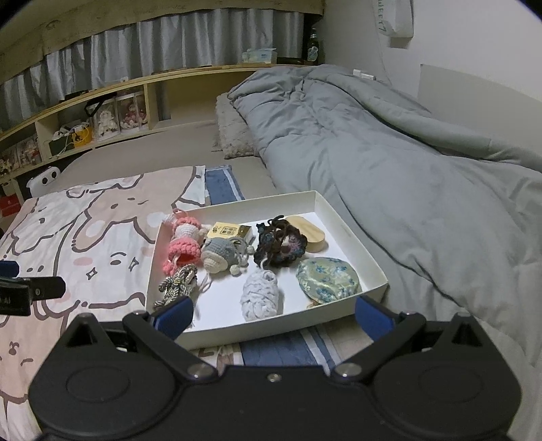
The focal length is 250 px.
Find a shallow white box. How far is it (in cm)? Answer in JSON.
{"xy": [228, 329], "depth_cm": 26.7}
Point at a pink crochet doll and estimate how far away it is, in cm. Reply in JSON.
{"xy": [189, 231], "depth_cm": 41.7}
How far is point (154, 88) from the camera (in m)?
1.082
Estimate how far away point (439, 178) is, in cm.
38.4
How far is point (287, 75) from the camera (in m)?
0.830
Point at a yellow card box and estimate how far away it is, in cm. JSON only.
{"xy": [224, 230], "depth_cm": 44.1}
